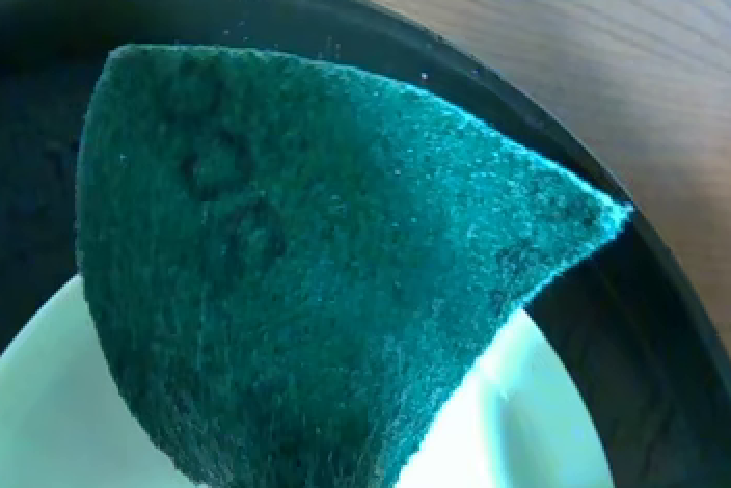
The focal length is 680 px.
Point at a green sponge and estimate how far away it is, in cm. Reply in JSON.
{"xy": [327, 229], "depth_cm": 7.8}
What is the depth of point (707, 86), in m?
0.353
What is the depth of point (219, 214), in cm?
8.0
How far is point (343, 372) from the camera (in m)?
0.077
